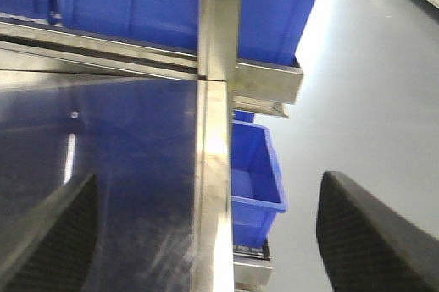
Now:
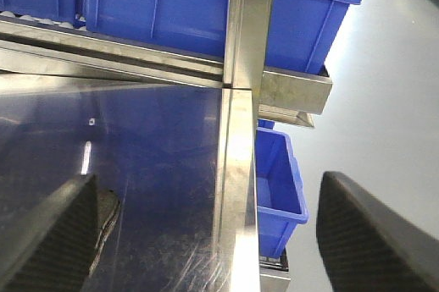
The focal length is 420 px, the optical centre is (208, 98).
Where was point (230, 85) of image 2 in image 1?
[205, 77]
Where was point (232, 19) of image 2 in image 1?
[204, 13]
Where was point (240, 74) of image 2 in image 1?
[214, 67]
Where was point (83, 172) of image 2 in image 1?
[61, 163]
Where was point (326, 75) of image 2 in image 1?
[297, 66]
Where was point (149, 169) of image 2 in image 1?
[126, 158]
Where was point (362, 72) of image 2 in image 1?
[339, 66]
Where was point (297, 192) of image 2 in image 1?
[276, 183]
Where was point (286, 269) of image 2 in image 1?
[268, 258]
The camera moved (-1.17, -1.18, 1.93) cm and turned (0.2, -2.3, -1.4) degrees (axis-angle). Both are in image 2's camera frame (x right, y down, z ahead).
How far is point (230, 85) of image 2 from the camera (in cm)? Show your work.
Match in image 1: (205, 77)
Lens distortion: small
Without the rotation = (205, 77) rotated by (-0.2, 2.3, 1.4) degrees = (222, 79)
Shift in x = 222 − 230 = -8 px, too small to triangulate
Depth by eye ≈ 70.0 cm
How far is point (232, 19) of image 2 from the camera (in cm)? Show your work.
Match in image 1: (204, 13)
Lens distortion: small
Without the rotation = (204, 13) rotated by (-0.2, 2.3, 1.4) degrees = (223, 15)
Shift in x = 223 − 232 = -9 px, too small to triangulate
Depth by eye ≈ 64.4 cm
